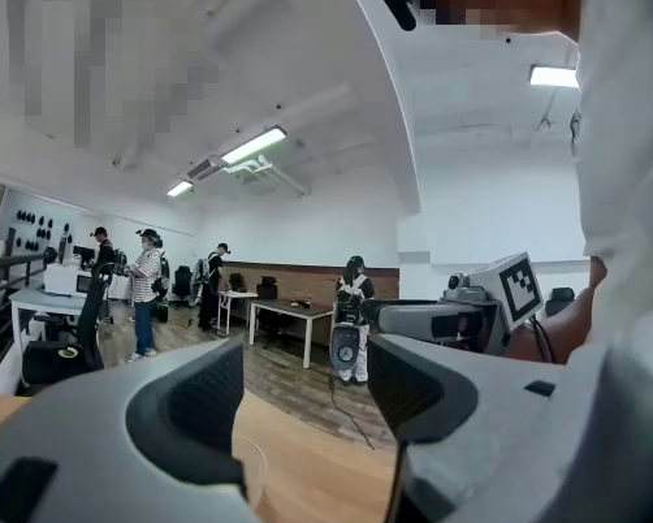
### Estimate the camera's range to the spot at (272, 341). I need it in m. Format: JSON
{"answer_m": 3.310}

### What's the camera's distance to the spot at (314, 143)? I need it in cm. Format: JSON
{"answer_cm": 271.8}

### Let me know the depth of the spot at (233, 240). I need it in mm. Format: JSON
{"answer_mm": 4581}

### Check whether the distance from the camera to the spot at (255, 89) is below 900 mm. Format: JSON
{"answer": false}

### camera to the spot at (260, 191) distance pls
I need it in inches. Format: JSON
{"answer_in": 167.3}

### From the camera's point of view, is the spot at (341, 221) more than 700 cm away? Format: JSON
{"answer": false}

